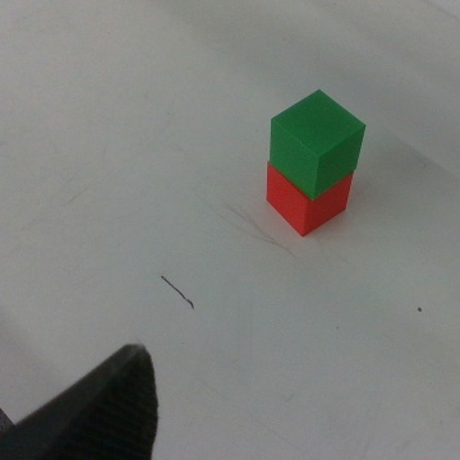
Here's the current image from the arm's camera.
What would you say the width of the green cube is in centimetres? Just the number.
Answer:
7.2
